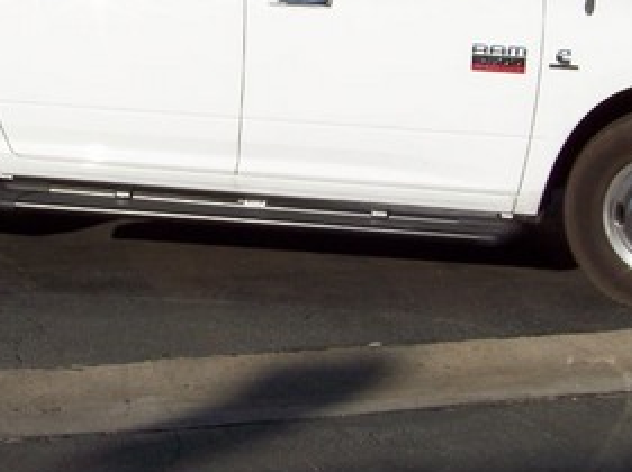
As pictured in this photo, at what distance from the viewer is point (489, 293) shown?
731cm

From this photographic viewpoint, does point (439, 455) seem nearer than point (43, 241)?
Yes

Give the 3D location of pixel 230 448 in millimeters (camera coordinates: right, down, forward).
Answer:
(-295, 727, 5415)

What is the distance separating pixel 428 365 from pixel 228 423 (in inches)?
39.5

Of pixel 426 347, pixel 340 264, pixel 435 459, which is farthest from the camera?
pixel 340 264

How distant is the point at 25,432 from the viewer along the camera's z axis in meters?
5.51

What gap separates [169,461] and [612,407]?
169cm

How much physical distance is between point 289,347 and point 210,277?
1093 mm

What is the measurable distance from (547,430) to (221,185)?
2063 millimetres

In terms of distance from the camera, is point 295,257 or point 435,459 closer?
point 435,459

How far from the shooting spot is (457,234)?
684cm

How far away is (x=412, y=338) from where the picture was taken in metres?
6.62

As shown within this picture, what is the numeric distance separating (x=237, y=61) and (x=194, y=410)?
5.64 feet

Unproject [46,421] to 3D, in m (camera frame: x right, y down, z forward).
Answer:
(-0.97, 0.66, 5.62)

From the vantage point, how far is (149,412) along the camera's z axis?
18.8 ft

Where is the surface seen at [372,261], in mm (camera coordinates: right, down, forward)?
(277, 126, 7776)

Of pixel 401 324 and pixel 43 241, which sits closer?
pixel 401 324

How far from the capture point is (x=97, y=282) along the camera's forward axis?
288 inches

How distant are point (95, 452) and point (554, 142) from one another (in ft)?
8.26

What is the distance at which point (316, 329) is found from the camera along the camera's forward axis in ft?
22.0

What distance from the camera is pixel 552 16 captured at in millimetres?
6614

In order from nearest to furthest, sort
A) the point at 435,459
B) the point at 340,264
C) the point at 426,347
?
the point at 435,459 < the point at 426,347 < the point at 340,264

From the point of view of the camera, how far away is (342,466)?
17.3 feet
